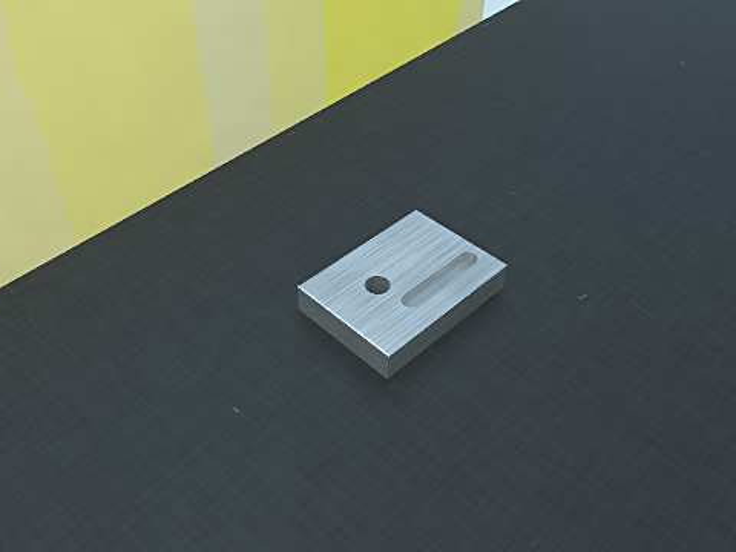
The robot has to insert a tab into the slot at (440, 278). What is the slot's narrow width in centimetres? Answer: 1.1 cm.
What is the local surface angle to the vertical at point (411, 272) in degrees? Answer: 90°.
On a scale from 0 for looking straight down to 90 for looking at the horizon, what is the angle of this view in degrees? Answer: 46°.
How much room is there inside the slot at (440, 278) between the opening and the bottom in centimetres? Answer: 0.6 cm.
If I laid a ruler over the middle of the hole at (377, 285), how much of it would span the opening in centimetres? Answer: 1.4 cm.
